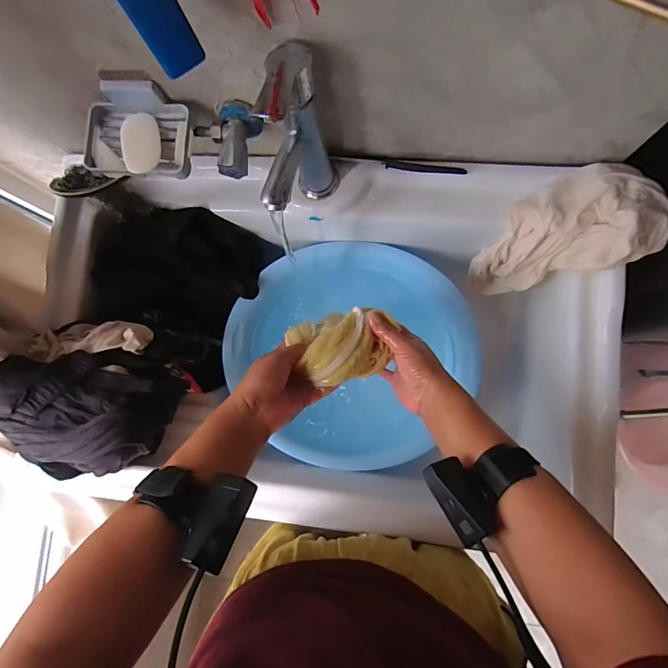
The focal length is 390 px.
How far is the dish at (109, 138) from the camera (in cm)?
45.5
